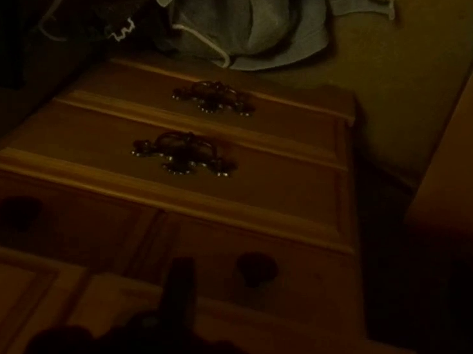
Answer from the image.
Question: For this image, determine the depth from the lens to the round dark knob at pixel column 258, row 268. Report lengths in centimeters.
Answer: The depth is 35.5 centimeters.

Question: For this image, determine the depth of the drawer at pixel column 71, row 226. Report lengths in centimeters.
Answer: The depth is 38.3 centimeters.

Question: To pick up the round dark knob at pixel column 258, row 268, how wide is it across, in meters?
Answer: roughly 0.028 meters

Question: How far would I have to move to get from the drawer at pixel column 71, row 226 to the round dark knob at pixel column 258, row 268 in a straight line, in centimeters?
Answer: Just about 15.5 centimeters.

